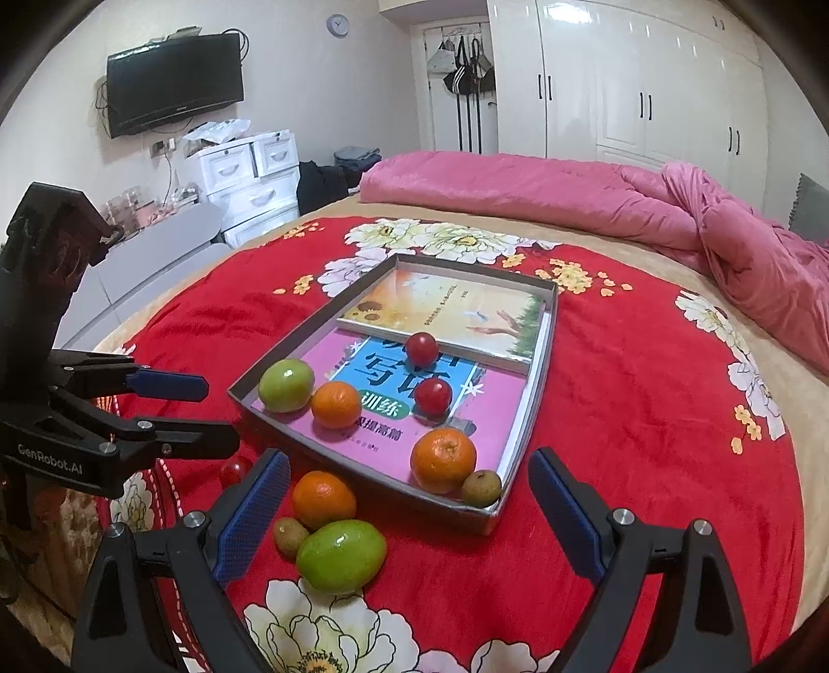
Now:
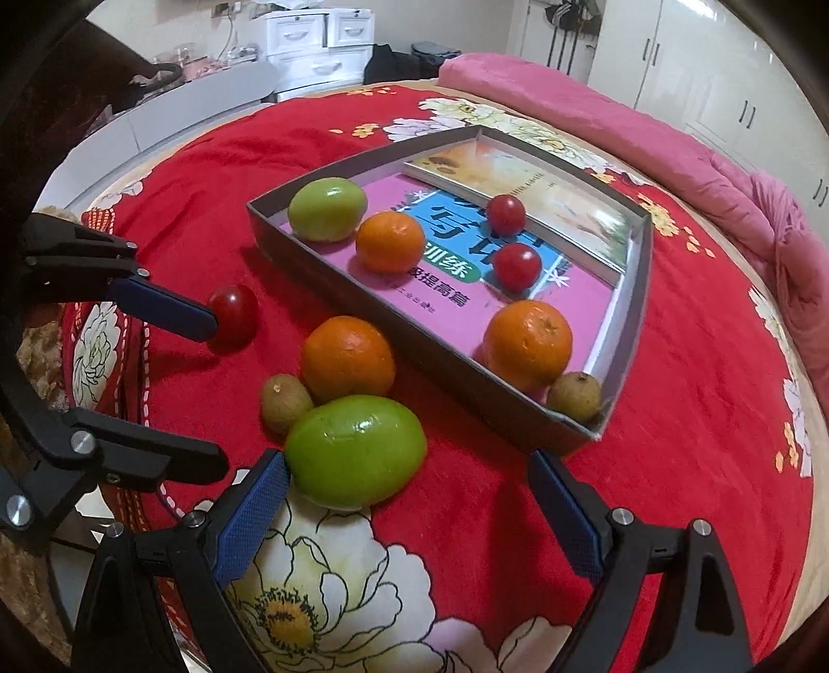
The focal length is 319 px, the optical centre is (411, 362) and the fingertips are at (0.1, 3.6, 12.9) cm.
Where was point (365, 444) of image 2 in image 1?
[344, 552]
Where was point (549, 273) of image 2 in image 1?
[465, 387]
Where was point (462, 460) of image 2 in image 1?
[416, 547]
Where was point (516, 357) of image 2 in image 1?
[430, 476]
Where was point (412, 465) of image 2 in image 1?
[379, 558]
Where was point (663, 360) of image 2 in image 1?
[580, 423]
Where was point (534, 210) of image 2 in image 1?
[448, 331]
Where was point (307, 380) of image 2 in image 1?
[300, 518]
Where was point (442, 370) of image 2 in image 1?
[386, 494]
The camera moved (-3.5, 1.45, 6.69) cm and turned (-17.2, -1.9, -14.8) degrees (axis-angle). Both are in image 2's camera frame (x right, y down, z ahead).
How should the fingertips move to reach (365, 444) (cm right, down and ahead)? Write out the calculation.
Match in image 1: (344, 552)
Lens distortion: too large to triangulate
Depth by eye ≈ 10.6 cm
Right of the camera = (x - centre x) × depth / focal length = (365 - 411) × 10.6 / 319 = -1.5 cm
Down from the camera = (y - centre y) × depth / focal length = (444 - 362) × 10.6 / 319 = 2.7 cm
Offset = (right, down, depth) - fingertips = (-1.5, 2.7, 10.6) - (0.1, 3.6, 12.9) = (-1.6, -0.9, -2.3) cm
If I closed now, would that point be between the fingertips? maybe
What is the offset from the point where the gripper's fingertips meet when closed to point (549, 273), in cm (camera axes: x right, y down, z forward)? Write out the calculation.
Match in image 1: (465, 387)
Lens distortion: too large to triangulate
Depth by eye ≈ 19.3 cm
Right of the camera ≈ 9.3 cm
Down from the camera ≈ -6.0 cm
Offset = (right, down, depth) - fingertips = (9.3, -6.0, 19.3) - (0.1, 3.6, 12.9) = (9.2, -9.6, 6.4) cm
If I closed now, would that point be between the fingertips? no
